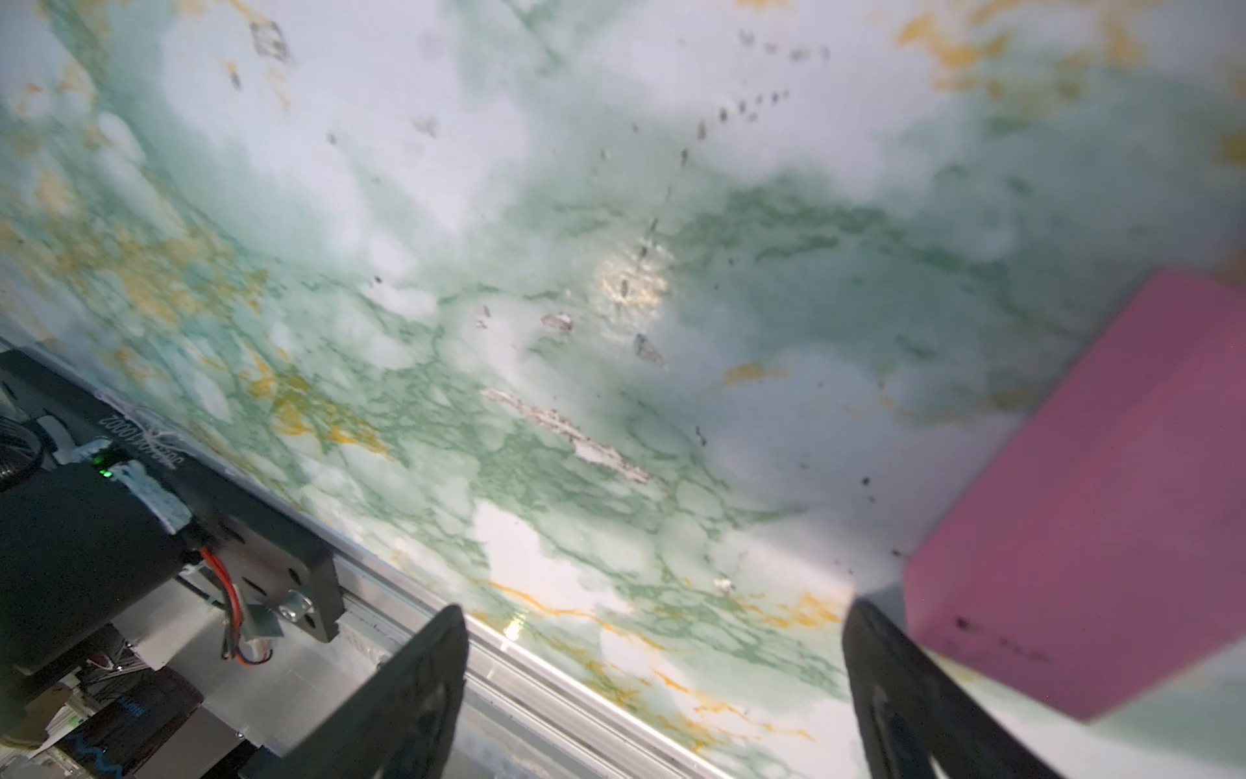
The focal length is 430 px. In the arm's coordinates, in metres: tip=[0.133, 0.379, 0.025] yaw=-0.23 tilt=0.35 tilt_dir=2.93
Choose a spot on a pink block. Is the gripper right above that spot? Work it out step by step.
Pink block: pixel (1074, 580)
Spot straight below the gripper: (673, 564)
Offset right in the picture: about 0.062 m
Offset up in the picture: about 0.037 m, ignoring height (the point only appears below the landing spot because of the viewpoint)
Picture right, in the arm's axes = (cos(yaw), sin(yaw)) = (cos(-0.23), sin(-0.23)) = (0.974, -0.228)
Picture up, in the arm's axes = (-sin(yaw), cos(yaw)) = (0.228, 0.974)
Move = offset right * picture right + offset up * picture up = 0.062 * (0.974, -0.228) + 0.037 * (0.228, 0.974) = (0.069, 0.022) m
Goal = tip + move = (0.133, 0.379) + (0.069, 0.022) = (0.202, 0.401) m
Length of the move = sqrt(0.069^2 + 0.022^2) = 0.072 m
Lined up (within 0.02 m)? 0.072 >= 0.02, so no
